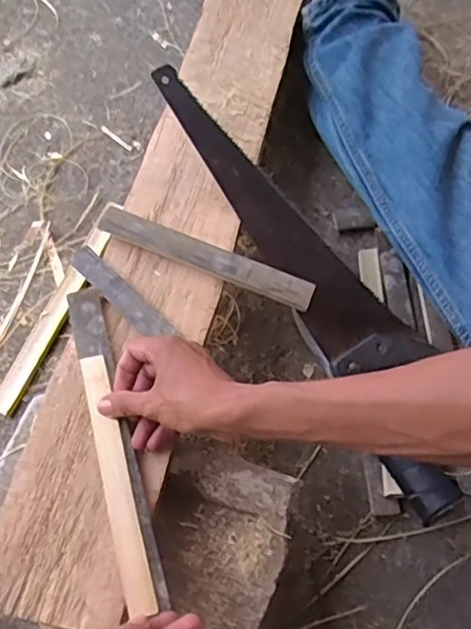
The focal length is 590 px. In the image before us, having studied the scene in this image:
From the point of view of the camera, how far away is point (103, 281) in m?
0.586

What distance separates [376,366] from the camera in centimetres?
64.1

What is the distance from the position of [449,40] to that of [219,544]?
774mm

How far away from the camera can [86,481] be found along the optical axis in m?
0.496

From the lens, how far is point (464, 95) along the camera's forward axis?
0.855 m

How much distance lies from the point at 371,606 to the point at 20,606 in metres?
0.343

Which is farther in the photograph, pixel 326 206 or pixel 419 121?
pixel 326 206

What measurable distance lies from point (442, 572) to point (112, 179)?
2.041ft

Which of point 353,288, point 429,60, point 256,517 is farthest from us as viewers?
point 429,60

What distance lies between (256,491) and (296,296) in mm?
193

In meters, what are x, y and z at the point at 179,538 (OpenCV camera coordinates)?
(-0.051, 0.207, 0.529)

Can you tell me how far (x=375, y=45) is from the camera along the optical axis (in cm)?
73.9

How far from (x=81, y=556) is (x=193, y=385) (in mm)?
172

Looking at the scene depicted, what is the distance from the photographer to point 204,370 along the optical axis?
459 mm

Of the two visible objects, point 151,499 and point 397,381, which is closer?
point 397,381

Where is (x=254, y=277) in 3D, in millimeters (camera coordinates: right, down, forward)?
(19, -36, 598)

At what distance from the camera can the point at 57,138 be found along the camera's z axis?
839 mm

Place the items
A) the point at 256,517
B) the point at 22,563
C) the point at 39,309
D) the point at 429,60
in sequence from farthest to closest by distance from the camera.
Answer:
the point at 429,60 → the point at 39,309 → the point at 256,517 → the point at 22,563

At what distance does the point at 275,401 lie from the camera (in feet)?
1.339

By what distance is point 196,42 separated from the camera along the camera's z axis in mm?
773

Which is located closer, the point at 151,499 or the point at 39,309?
the point at 151,499

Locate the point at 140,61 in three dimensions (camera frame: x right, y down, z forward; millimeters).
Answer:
(-137, -361, 895)

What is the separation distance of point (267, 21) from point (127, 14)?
0.261 meters
